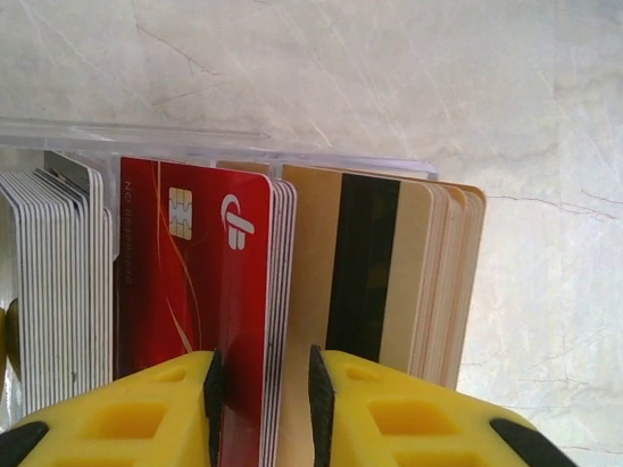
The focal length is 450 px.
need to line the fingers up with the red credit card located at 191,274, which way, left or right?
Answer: Left.
